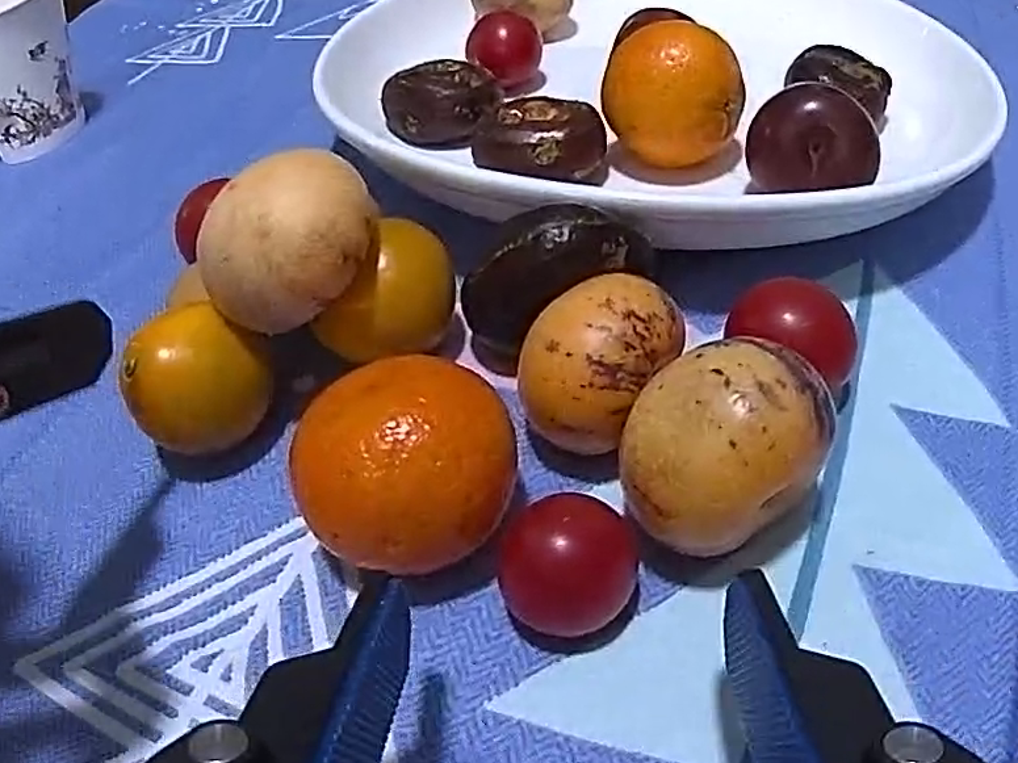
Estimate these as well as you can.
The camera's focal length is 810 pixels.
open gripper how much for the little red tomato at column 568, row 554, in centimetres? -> ~2.5 centimetres.
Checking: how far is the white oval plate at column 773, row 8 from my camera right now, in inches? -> ~13.6 inches.
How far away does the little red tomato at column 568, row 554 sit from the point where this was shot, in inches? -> ~5.6 inches.
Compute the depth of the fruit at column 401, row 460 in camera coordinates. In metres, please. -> ~0.143 metres.
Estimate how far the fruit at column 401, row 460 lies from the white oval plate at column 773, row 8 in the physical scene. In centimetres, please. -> ~30.7 centimetres.
